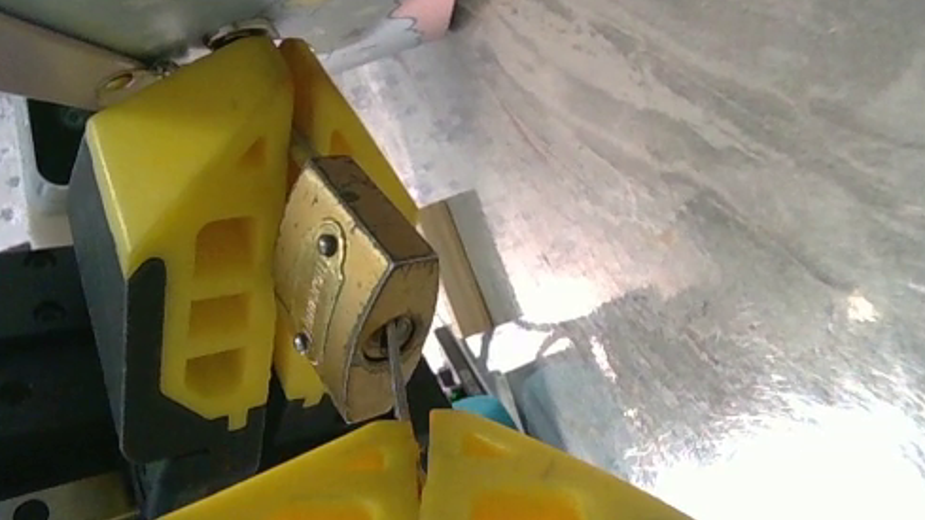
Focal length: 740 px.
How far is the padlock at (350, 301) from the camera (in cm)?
10.5
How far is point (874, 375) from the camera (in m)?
0.077
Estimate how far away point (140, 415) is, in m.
0.120
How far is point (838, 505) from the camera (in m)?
0.092
